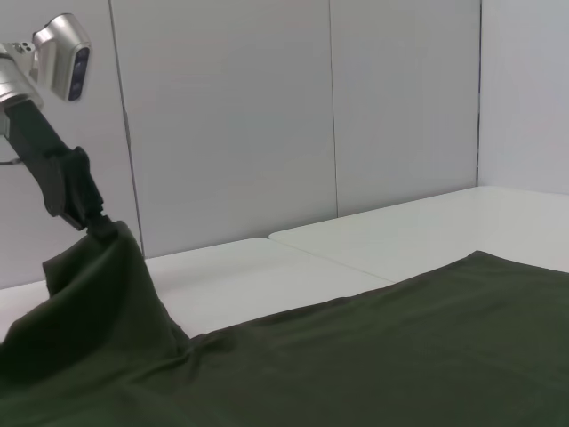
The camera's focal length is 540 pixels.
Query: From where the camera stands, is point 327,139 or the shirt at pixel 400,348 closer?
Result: the shirt at pixel 400,348
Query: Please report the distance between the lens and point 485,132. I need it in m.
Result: It's 1.225 m away.
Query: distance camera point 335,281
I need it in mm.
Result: Around 696 mm.
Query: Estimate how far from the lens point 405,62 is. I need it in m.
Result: Looks like 1.100 m.
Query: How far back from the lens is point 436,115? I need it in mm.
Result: It's 1169 mm away.
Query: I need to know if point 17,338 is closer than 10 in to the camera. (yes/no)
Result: No.
